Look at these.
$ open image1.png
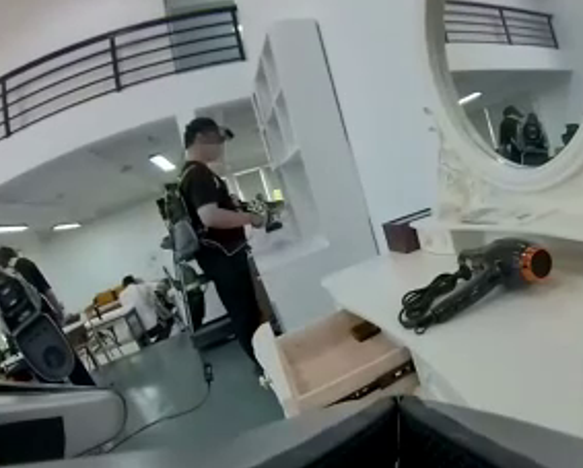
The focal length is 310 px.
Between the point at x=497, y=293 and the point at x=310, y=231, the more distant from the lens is the point at x=310, y=231.
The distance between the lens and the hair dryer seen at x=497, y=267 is 0.42 m.
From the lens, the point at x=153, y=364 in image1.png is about 3.03 m away.
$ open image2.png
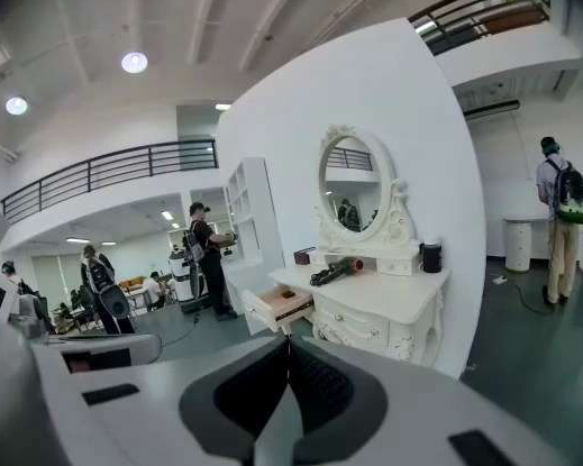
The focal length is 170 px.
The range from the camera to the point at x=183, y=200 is 3.31 m.
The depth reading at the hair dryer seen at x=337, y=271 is 0.78 m.
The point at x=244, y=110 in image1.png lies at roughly 3.94 m from the camera.
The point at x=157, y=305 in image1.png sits 3.83 m from the camera.
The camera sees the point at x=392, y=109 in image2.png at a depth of 0.67 m.
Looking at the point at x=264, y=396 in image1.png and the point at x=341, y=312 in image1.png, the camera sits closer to the point at x=341, y=312 in image1.png.
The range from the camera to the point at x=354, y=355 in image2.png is 0.07 m.
